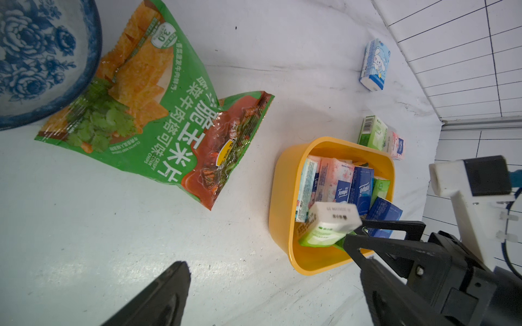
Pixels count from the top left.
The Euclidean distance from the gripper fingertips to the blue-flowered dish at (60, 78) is 187 millimetres.
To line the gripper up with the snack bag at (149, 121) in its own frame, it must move 52 millimetres up.
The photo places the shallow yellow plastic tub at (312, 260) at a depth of 250 millimetres.
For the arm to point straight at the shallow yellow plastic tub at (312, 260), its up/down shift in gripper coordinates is 135 millimetres down.
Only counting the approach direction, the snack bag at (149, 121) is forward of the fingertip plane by 75 millimetres.
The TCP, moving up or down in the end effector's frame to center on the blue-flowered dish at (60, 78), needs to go 80 millimetres up.
